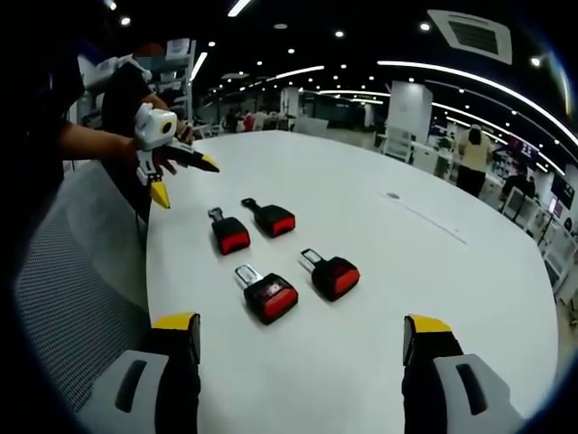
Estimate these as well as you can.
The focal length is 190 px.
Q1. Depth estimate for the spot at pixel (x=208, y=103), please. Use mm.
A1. 4840 millimeters.

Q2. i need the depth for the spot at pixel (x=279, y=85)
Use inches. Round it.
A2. 201 inches.

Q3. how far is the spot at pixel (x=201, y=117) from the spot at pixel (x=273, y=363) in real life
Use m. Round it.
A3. 6.71 meters.

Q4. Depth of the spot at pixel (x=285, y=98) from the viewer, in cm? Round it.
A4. 528 centimeters.

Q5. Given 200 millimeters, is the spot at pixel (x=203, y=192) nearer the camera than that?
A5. No.

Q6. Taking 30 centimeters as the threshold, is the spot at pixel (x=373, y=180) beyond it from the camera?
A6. Yes.

